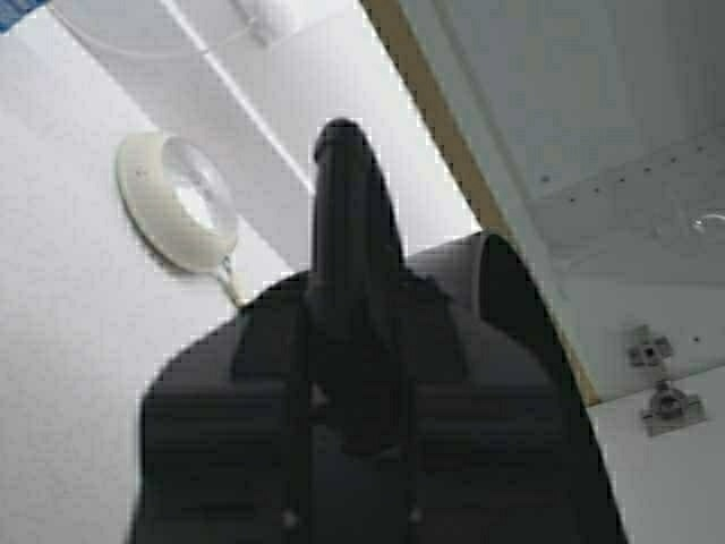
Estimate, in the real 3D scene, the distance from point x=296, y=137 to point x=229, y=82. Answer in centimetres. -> It's about 10.2 cm.
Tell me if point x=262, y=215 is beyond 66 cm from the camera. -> yep
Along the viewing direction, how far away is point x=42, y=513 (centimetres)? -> Around 46.4 cm.
